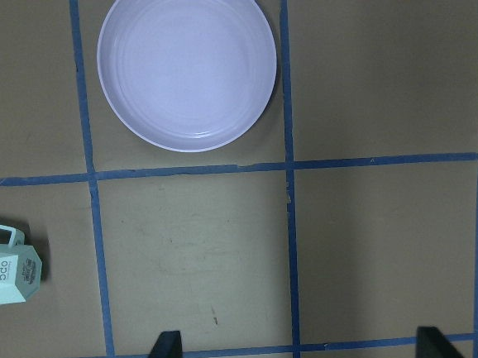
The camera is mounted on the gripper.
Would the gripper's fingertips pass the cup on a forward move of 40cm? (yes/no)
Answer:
yes
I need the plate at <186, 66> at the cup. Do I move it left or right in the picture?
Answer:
left
